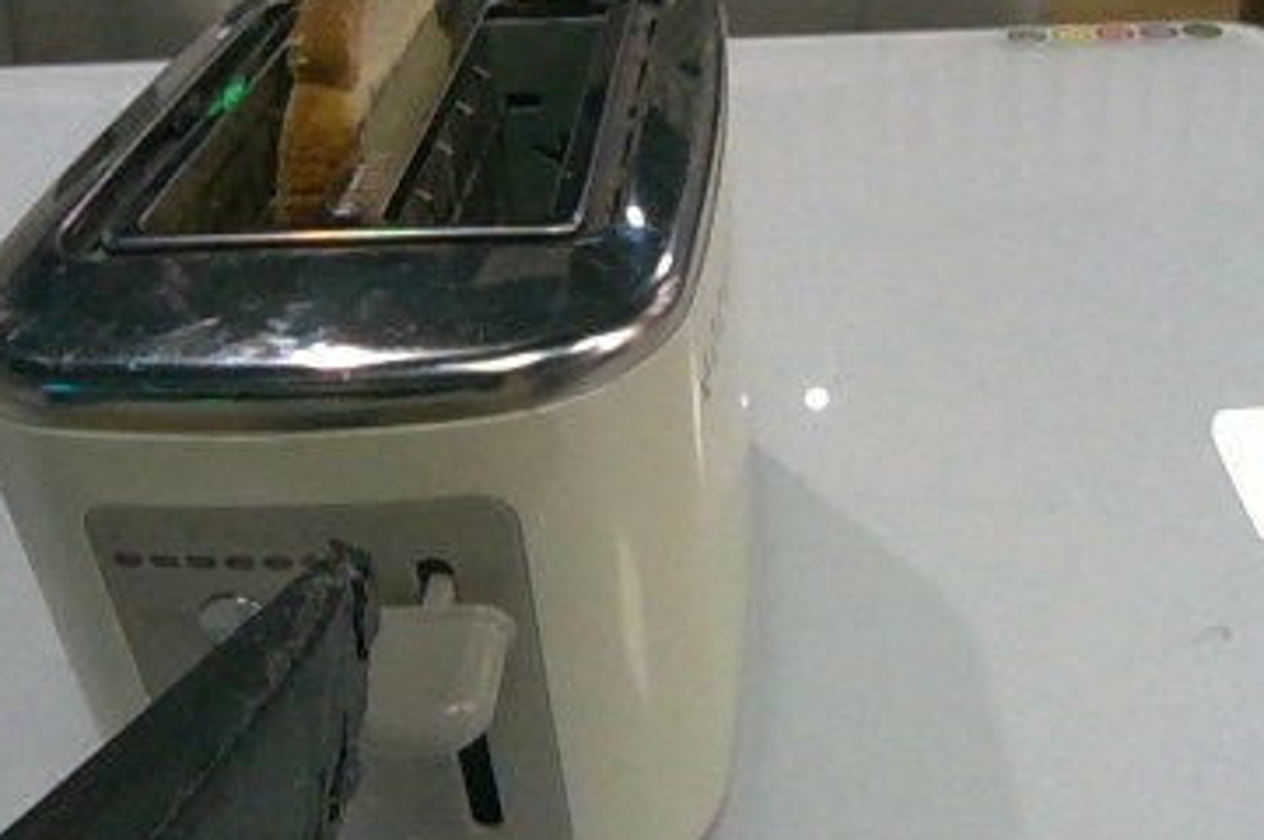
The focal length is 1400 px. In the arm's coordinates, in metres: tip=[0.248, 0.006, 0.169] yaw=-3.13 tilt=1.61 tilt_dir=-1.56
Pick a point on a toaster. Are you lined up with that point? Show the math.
Toaster: at (355, 449)
Spot straight below the gripper: below the picture
Error right in the picture: about -0.087 m
Error up in the picture: about 0.130 m
Picture right, in the arm's axes = (cos(yaw), sin(yaw)) = (cos(-3.13), sin(-3.13)) = (-1.000, -0.012)
Picture up, in the arm's axes = (-sin(yaw), cos(yaw)) = (0.012, -1.000)
Move = error right * picture right + error up * picture up = -0.087 * (-1.000, -0.012) + 0.130 * (0.012, -1.000) = (0.089, -0.129) m
Goal = tip + move = (0.248, 0.006) + (0.089, -0.129) = (0.337, -0.123) m
Length of the move = sqrt(0.089^2 + (-0.129)^2) = 0.157 m
Lined up (within 0.02 m)? 0.157 >= 0.02, so no
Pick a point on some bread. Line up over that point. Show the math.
Bread: at (358, 64)
Spot straight below the gripper: below the picture
Error right in the picture: about -0.110 m
Error up in the picture: about 0.239 m
Picture right, in the arm's axes = (cos(yaw), sin(yaw)) = (cos(-3.13), sin(-3.13)) = (-1.000, -0.012)
Picture up, in the arm's axes = (-sin(yaw), cos(yaw)) = (0.012, -1.000)
Move = error right * picture right + error up * picture up = -0.110 * (-1.000, -0.012) + 0.239 * (0.012, -1.000) = (0.113, -0.238) m
Goal = tip + move = (0.248, 0.006) + (0.113, -0.238) = (0.361, -0.232) m
Length of the move = sqrt(0.113^2 + (-0.238)^2) = 0.263 m
Already lined up (within 0.02 m)? 0.263 >= 0.02, so no
